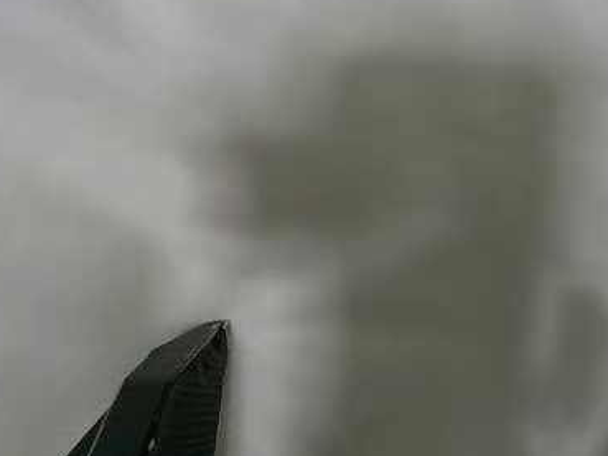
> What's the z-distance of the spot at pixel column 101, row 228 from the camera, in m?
~0.113 m
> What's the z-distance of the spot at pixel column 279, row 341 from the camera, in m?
~0.122 m
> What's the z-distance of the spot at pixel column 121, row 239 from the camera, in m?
~0.114 m
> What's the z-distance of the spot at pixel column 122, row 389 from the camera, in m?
~0.087 m
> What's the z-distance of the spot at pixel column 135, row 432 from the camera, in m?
~0.080 m
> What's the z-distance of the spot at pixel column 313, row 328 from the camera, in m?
~0.123 m
